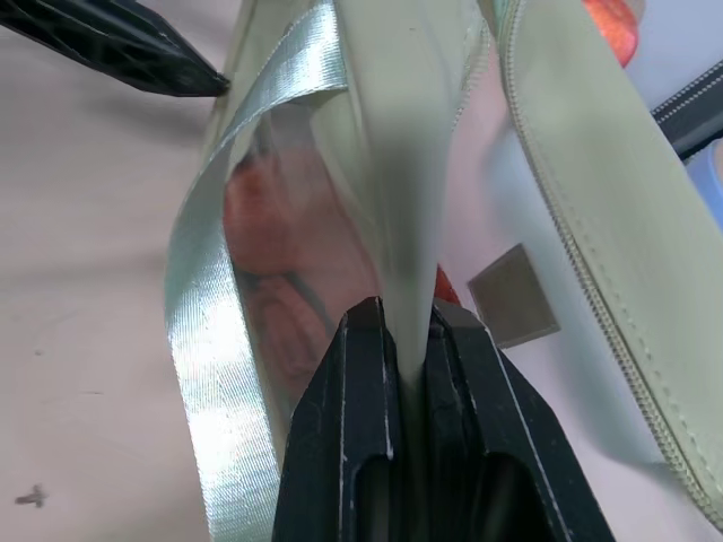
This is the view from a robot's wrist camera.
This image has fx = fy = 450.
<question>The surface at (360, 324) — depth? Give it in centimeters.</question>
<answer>Approximately 7 cm.</answer>
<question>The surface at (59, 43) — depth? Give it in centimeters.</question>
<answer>Approximately 15 cm.</answer>
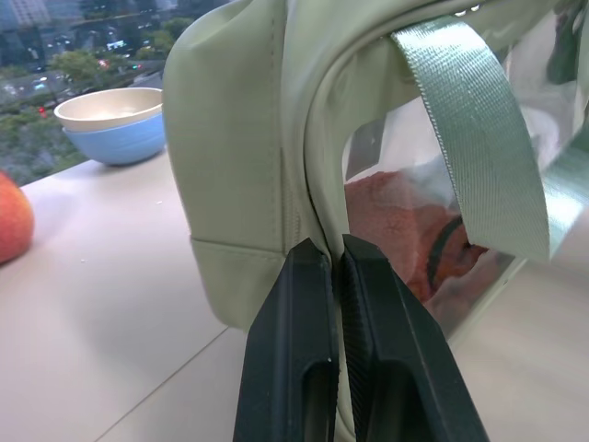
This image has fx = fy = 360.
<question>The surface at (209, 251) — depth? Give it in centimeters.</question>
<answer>Approximately 14 cm.</answer>
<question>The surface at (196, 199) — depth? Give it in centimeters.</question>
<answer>Approximately 13 cm.</answer>
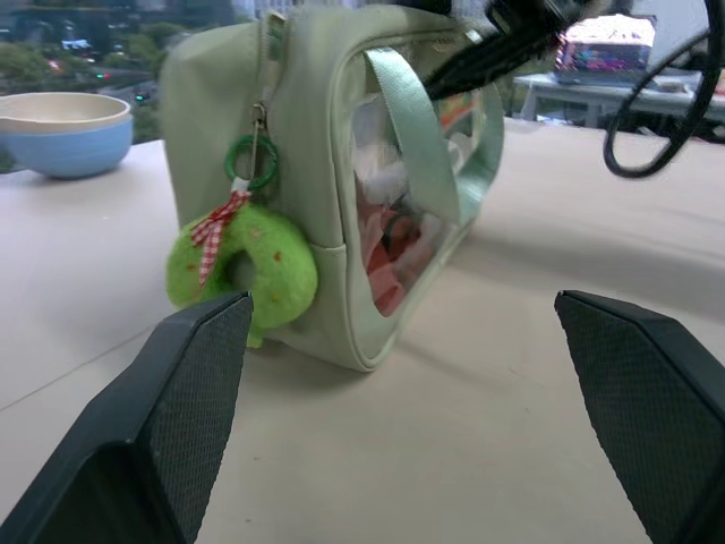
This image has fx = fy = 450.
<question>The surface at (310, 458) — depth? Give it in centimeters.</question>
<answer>Approximately 18 cm.</answer>
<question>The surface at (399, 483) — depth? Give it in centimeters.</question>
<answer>Approximately 17 cm.</answer>
